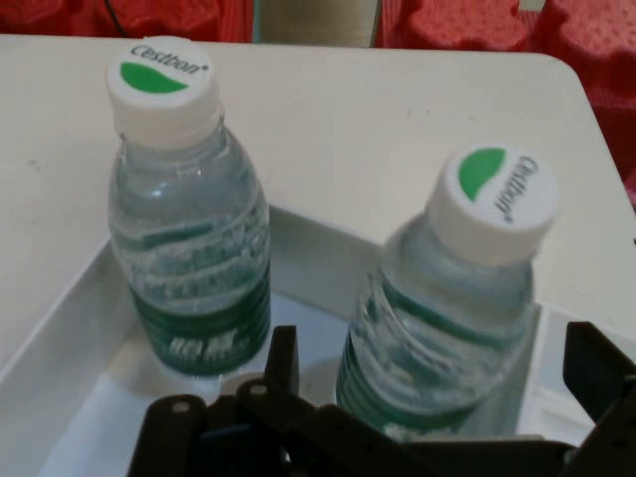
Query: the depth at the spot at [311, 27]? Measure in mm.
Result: 1403 mm
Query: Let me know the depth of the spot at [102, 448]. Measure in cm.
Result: 28.6 cm
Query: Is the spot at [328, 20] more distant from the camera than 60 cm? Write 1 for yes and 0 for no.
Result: 1
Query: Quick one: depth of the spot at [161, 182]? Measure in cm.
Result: 18.8 cm
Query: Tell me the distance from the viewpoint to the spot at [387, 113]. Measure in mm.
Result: 458 mm
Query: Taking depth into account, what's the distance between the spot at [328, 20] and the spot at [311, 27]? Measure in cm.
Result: 4.9 cm
